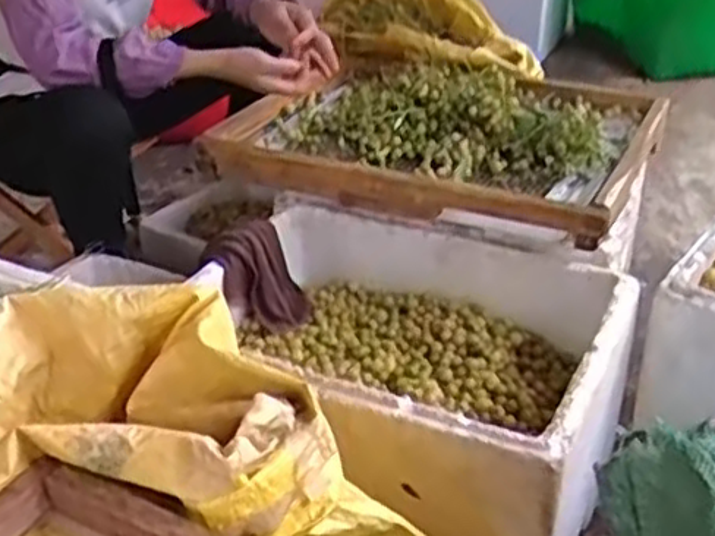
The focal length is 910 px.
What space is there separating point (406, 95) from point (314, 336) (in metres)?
0.49

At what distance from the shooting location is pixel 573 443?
850 millimetres

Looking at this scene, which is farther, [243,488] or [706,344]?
[706,344]

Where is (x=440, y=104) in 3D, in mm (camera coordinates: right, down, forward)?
(126, -248, 1382)

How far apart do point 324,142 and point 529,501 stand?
704 millimetres

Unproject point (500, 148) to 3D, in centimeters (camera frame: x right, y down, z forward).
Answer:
(21.2, -17.7, 134.9)

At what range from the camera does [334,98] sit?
4.987 ft

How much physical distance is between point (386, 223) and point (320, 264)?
14.4cm

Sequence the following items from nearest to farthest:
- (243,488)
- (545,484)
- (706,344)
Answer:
(243,488)
(545,484)
(706,344)

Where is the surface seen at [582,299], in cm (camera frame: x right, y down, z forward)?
(28.5, 4.0, 115.2)

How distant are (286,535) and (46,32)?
2.763ft

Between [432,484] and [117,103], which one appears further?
[117,103]

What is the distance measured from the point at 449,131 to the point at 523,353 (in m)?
0.39

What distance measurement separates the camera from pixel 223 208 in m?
1.70

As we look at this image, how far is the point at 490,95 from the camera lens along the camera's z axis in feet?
4.60

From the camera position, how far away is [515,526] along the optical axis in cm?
86.8

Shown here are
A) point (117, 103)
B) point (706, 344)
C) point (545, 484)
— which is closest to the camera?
point (545, 484)

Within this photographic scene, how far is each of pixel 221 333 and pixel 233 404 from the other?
0.11 metres

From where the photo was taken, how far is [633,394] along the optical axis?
1240mm

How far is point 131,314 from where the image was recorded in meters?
0.84

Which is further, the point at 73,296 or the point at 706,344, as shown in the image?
the point at 706,344

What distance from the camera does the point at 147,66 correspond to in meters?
1.28

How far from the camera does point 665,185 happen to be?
7.062ft
